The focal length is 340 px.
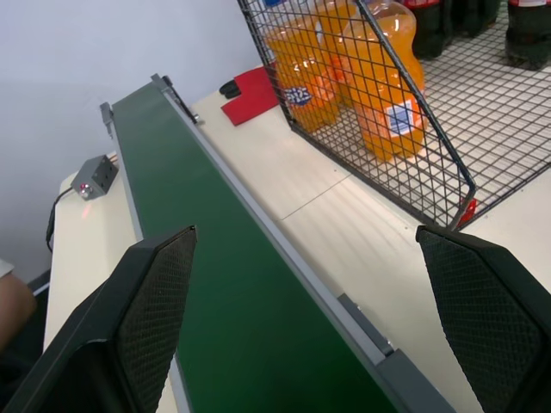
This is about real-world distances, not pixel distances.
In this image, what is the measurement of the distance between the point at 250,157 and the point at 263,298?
0.26 m

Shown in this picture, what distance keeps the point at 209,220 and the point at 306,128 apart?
20.5 centimetres

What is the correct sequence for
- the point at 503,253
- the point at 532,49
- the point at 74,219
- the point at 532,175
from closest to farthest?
the point at 503,253
the point at 532,175
the point at 532,49
the point at 74,219

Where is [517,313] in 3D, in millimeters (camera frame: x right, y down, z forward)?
(44, 19, 61)

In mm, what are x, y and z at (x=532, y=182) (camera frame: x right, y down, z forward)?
(194, -20, 256)

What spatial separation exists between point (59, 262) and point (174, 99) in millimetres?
269

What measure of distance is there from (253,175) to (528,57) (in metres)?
0.30

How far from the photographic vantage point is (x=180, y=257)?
9.0 cm

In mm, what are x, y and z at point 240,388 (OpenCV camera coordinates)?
(-16, 81, 152)

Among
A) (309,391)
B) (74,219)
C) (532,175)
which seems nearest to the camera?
(309,391)

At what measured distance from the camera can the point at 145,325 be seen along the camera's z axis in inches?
2.62

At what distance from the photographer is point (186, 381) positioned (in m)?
0.16

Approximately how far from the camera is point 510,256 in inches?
2.86

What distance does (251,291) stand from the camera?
18.9 cm

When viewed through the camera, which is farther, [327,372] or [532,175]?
[532,175]

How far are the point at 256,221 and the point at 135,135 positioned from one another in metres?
0.27

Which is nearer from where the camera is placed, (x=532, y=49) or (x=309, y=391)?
(x=309, y=391)

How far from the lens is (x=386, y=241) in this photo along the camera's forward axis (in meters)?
0.27

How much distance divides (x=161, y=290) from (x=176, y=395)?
0.11 metres

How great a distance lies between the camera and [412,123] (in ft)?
0.95

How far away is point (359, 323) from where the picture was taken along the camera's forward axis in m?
0.16

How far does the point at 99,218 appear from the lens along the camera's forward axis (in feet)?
1.52

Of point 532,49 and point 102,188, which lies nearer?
point 532,49
